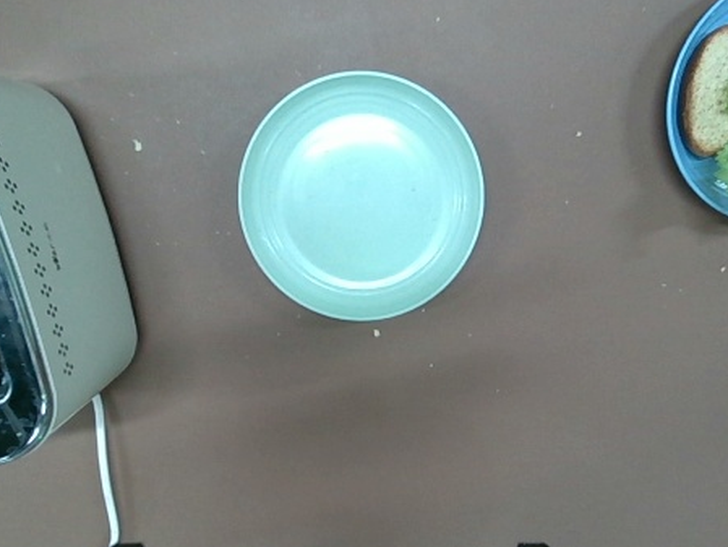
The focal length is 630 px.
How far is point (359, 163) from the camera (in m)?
0.517
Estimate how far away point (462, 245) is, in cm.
52.4
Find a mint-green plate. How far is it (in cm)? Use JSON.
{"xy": [360, 193], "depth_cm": 52.3}
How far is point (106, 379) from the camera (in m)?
0.483
